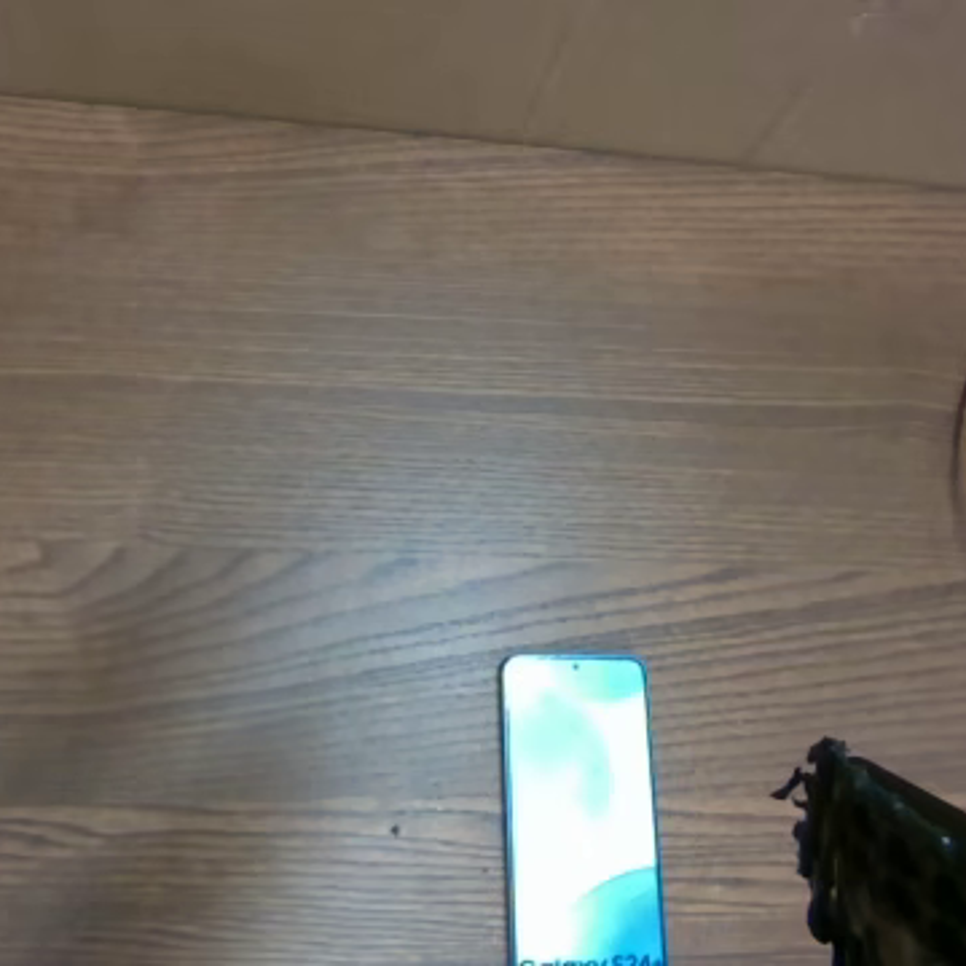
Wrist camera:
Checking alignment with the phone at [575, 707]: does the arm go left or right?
right

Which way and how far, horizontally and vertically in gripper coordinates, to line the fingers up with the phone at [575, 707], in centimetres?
8.9 right, 22.0 down

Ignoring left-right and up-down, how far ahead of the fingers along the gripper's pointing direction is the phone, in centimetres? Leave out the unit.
27.3

